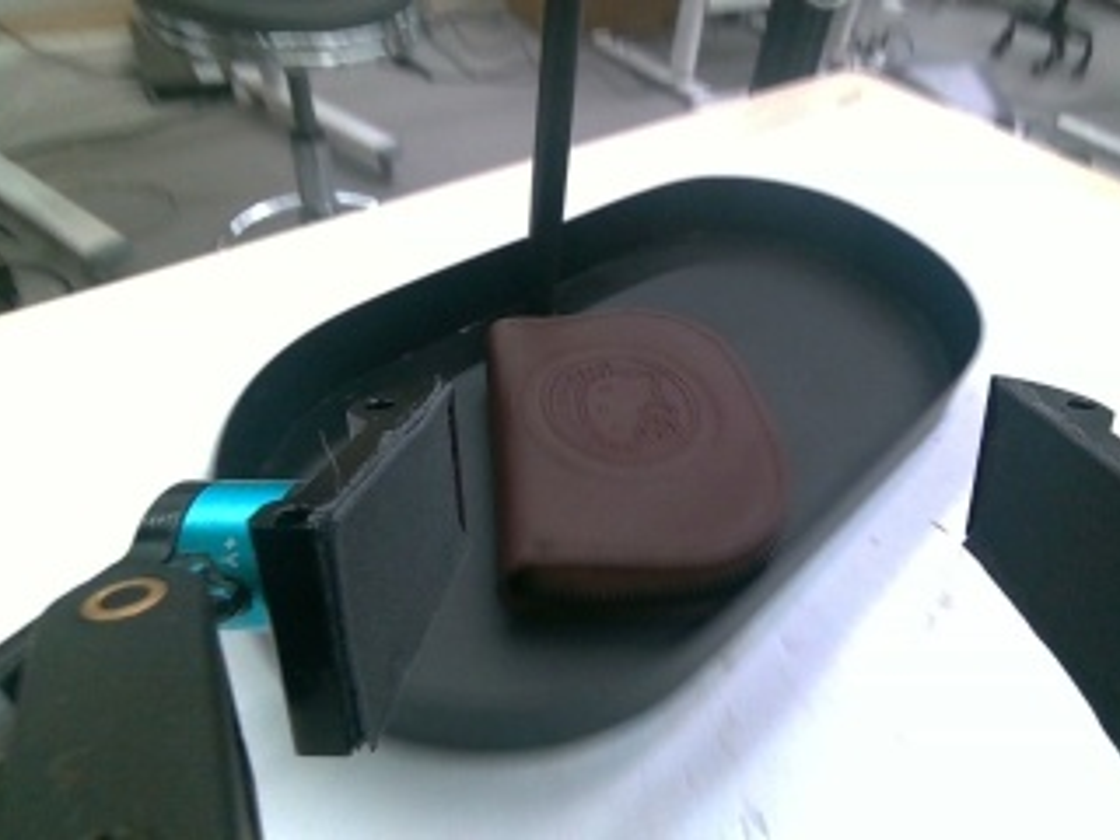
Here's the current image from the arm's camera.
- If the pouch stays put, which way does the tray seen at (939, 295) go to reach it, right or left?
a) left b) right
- a)
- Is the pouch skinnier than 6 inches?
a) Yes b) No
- a)
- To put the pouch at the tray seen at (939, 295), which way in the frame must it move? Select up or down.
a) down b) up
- b)
